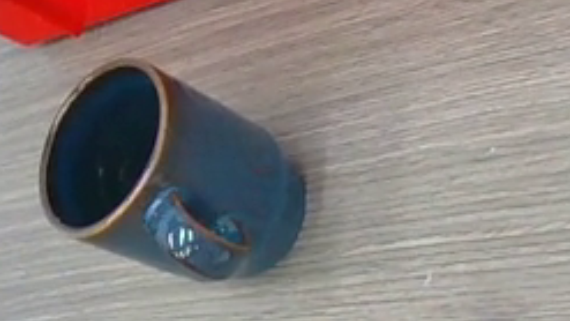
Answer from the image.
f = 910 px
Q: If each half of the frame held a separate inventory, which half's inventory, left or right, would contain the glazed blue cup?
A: left
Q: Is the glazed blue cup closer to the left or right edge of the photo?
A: left
